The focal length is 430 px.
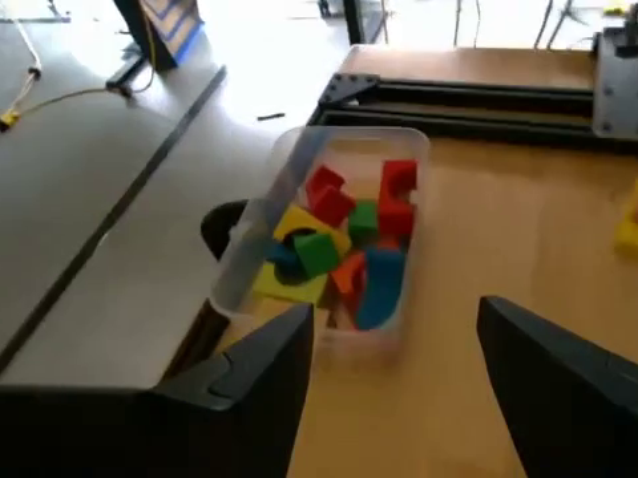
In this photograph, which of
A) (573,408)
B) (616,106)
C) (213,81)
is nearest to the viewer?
(573,408)

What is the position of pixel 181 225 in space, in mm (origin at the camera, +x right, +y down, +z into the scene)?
(-538, -55, 1720)

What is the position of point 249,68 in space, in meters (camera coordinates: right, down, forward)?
(-0.372, -0.918, 2.335)

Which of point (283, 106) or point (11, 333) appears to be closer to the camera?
point (11, 333)

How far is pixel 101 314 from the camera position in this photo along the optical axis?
60.43 inches

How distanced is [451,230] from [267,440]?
1.157ft

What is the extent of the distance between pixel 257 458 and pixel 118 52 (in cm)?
320.6

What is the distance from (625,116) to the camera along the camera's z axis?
0.400 meters

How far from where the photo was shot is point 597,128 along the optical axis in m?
0.399

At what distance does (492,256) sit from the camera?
367 mm

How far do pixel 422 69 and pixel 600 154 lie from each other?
23.5cm

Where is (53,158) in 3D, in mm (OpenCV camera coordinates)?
(-1314, -399, 2194)

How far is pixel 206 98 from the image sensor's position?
2238 millimetres

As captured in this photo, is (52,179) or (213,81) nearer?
(52,179)

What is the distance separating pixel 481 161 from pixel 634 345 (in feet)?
0.714

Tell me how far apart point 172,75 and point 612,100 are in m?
2.454

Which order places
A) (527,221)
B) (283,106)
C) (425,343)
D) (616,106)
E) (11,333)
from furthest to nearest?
(283,106)
(11,333)
(616,106)
(527,221)
(425,343)

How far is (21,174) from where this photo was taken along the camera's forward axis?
2.170 m

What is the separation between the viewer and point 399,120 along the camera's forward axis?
1.559 ft

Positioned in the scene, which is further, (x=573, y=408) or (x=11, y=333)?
(x=11, y=333)

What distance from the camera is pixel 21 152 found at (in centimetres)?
229.0

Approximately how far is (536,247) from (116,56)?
3.003 meters

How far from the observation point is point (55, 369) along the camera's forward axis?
143.9 centimetres
